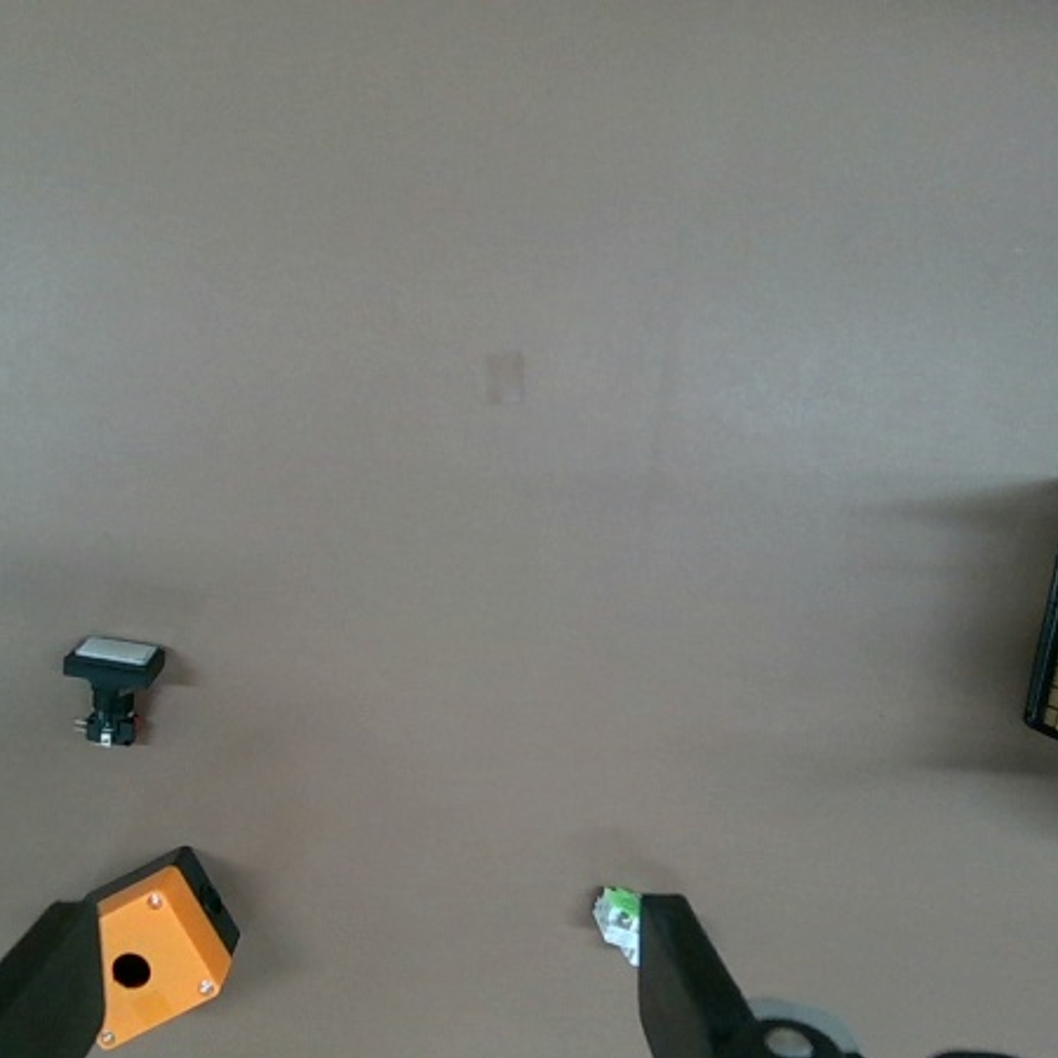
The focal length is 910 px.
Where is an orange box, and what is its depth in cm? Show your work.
Location: (161, 948)
Edges: (115, 882), (183, 1014)
Size in the image = √((183 - 115)² + (1014 - 882)²) = 148 px
Physical size ≈ 8.4 cm
Depth = focal length · physical size / size in the image = 910 · 8.4 / 148 = 51.6 cm
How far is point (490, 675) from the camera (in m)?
0.554
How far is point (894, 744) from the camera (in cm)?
56.3
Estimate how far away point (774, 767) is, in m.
0.563
